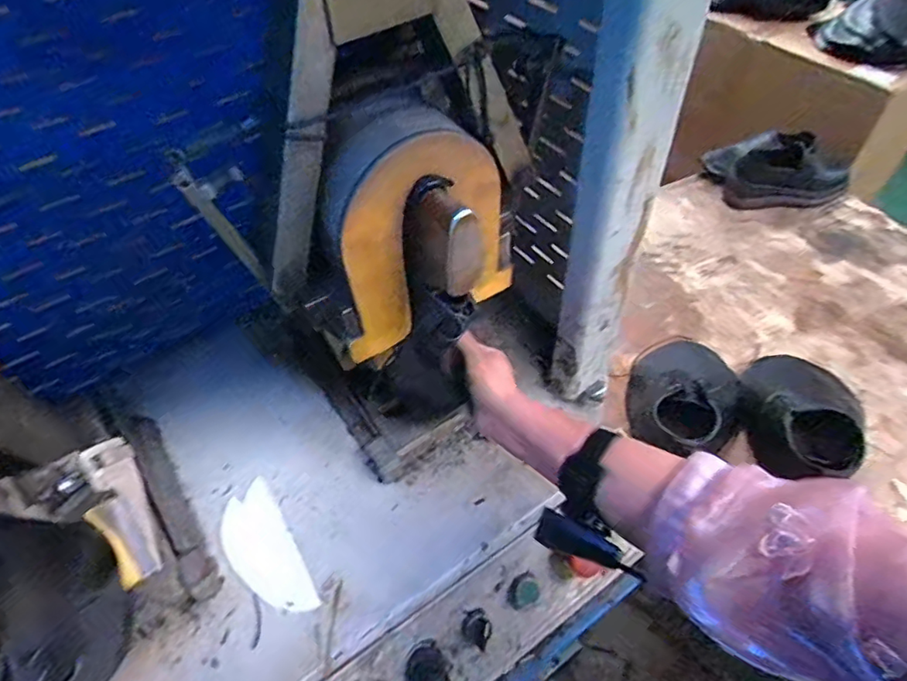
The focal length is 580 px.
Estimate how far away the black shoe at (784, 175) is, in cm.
127.3
